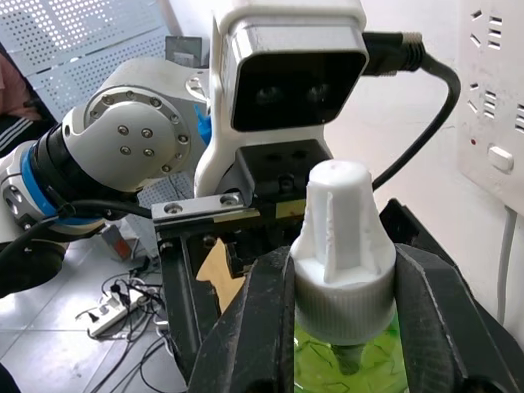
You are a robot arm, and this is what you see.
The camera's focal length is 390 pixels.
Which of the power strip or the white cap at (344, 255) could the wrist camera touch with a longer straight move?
the power strip
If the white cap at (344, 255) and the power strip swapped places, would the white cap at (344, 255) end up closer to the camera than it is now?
no
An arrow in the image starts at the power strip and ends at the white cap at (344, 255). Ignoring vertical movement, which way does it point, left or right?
right
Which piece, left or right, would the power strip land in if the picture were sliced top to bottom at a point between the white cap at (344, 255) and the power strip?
left
